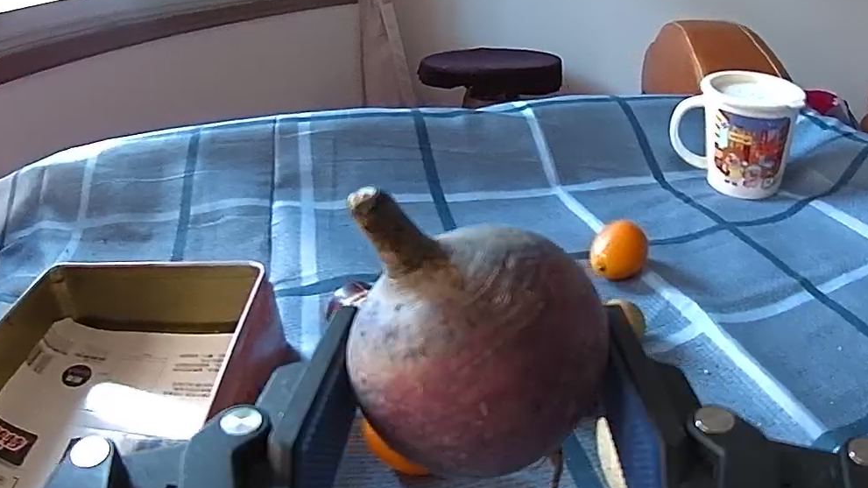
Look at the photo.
lens-to-large purple-red stemmed fruit located at (476, 342) distance	0.080 meters
the large purple-red stemmed fruit located at (476, 342) measured width	0.046 meters
sensor-to-picture mug located at (748, 109) distance	0.403 meters
